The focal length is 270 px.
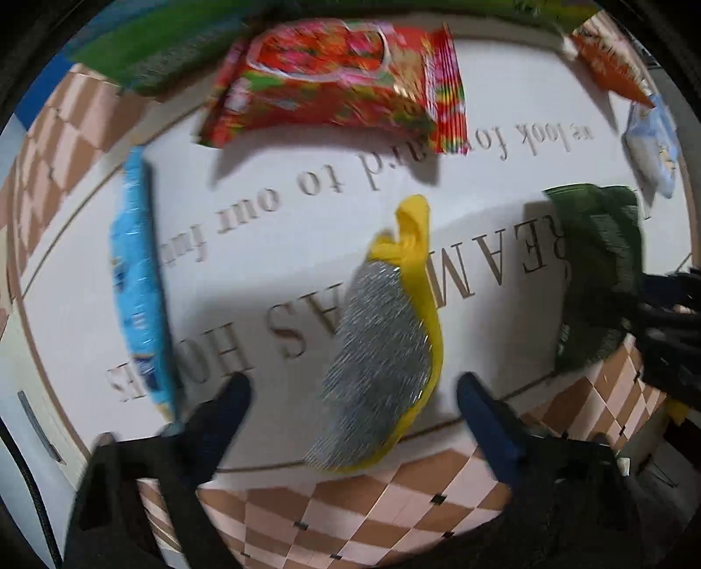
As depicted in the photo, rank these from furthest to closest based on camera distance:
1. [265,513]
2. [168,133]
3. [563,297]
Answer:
[265,513]
[563,297]
[168,133]

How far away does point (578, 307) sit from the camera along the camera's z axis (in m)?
0.109

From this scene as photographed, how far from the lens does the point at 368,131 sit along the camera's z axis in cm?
9.4

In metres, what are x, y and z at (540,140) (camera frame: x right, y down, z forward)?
(0.092, -0.078, 0.091)

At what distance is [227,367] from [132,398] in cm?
8.2

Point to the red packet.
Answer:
(337,83)

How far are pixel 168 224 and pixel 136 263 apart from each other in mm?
28

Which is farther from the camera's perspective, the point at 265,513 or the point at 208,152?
the point at 265,513

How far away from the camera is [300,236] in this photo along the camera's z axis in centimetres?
9.9

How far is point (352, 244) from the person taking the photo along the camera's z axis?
10.1 cm

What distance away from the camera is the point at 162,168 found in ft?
0.297

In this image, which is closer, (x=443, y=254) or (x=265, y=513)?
(x=443, y=254)

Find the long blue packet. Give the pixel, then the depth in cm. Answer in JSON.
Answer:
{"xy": [138, 285], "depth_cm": 10.0}

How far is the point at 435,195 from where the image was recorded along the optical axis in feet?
0.321

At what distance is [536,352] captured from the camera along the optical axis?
0.366 feet

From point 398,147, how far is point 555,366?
137 millimetres

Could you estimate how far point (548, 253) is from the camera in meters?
0.103

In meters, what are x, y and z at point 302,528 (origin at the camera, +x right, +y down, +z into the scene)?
(-0.035, 0.163, 0.137)

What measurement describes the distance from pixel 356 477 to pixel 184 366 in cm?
10.8
